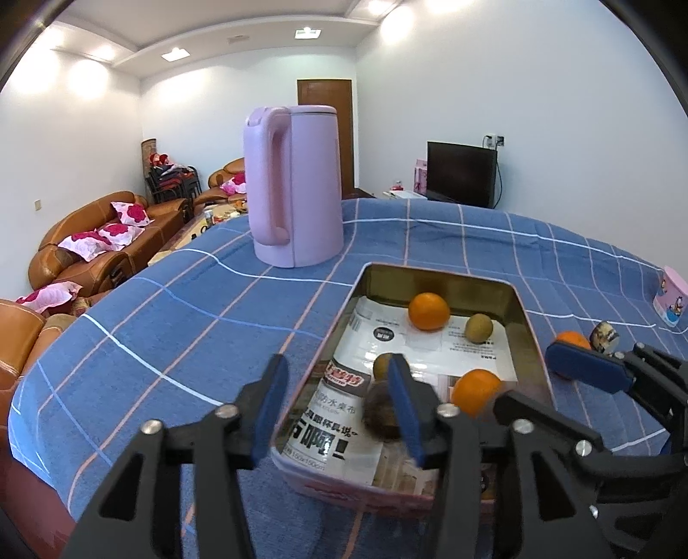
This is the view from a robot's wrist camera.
Operator: Depth of the spot at pixel (499, 256) from the viewer?
Robot: 34.1 centimeters.
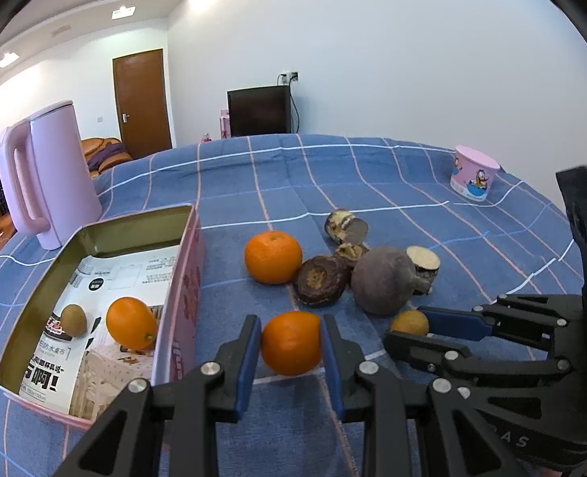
Operator: Depth of the spot at pixel (273, 257) from the viewer?
Robot: 17.9 centimeters.
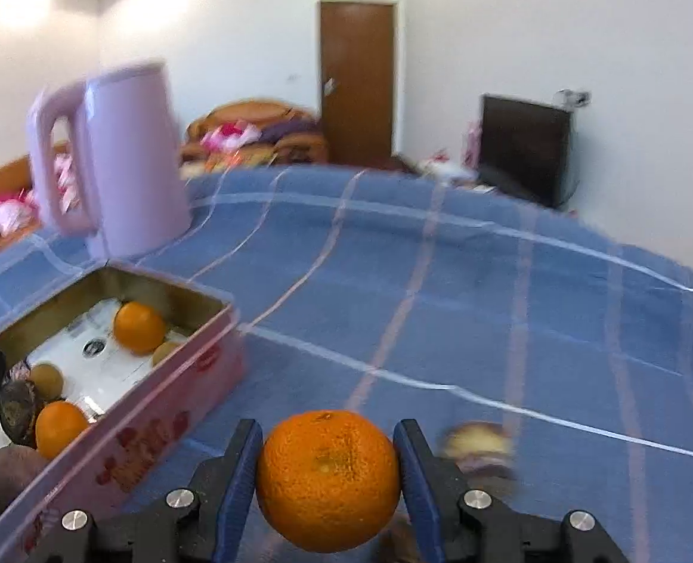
Operator: Depth of the pink tin seen at (178, 400) from the viewer?
Robot: 15.8 centimeters.
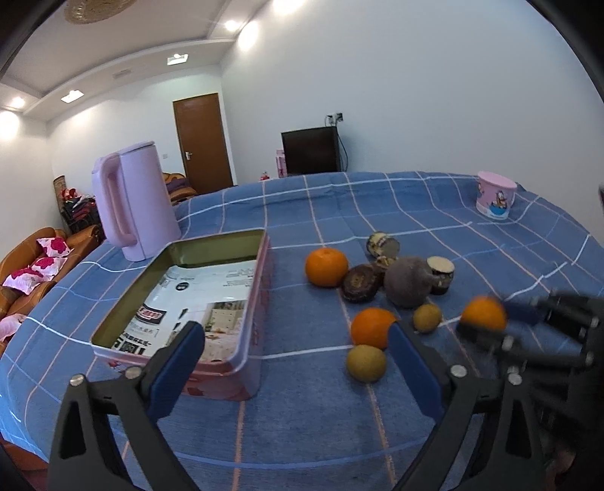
Operator: Depth of the spot at pixel (308, 410) from the viewer?
Robot: 12.7 centimeters.
